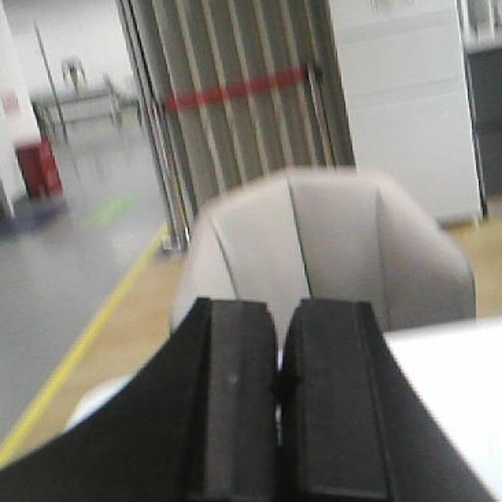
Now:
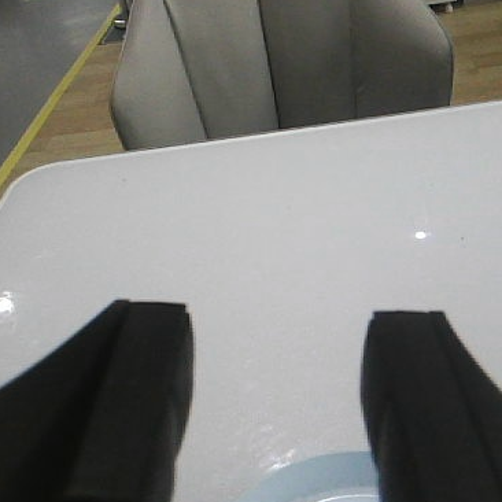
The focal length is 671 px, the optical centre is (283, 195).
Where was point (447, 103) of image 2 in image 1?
[473, 317]
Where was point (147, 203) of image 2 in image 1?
hidden
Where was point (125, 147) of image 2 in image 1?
hidden
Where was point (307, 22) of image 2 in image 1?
[342, 251]
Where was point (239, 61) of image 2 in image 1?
[282, 286]
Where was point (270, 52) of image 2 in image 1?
[310, 278]
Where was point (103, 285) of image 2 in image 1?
hidden
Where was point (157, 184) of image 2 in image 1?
hidden
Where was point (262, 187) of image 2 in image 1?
hidden
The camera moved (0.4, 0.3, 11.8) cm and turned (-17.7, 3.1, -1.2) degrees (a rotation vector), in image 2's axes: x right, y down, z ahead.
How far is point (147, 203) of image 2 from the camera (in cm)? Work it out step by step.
Same point in image 1: hidden, so can't triangulate
Depth by eye ≈ 70.3 cm
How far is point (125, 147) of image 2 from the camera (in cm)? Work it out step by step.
Same point in image 1: hidden, so can't triangulate
Depth by eye ≈ 95.7 cm
